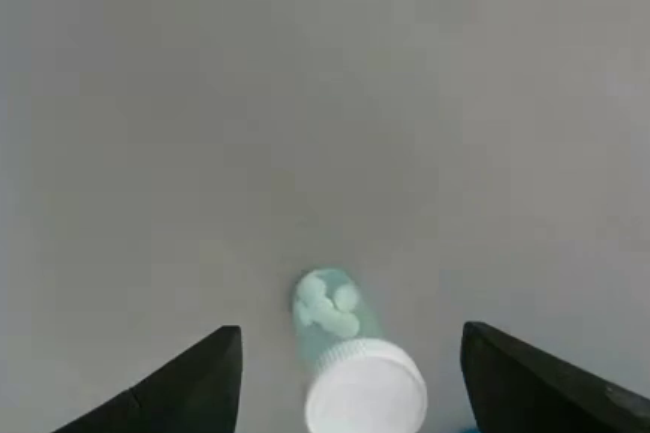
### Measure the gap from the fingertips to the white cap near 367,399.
1.3 centimetres

